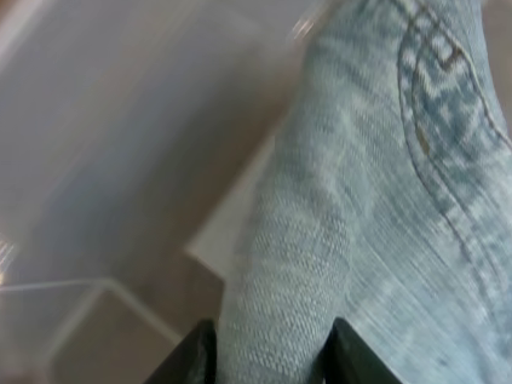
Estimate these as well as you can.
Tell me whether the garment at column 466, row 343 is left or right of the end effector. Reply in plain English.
With the gripper as reference, the garment at column 466, row 343 sits to the right.

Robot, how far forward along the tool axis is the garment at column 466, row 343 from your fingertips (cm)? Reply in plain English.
The fingertips would draw even with the garment at column 466, row 343 after a forward move of 6.7 centimeters.

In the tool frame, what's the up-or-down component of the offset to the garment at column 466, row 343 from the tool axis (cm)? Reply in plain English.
In the eye-in-hand camera, the up/down gap between the gripper's aim and the garment at column 466, row 343 is 7.2 centimeters down.

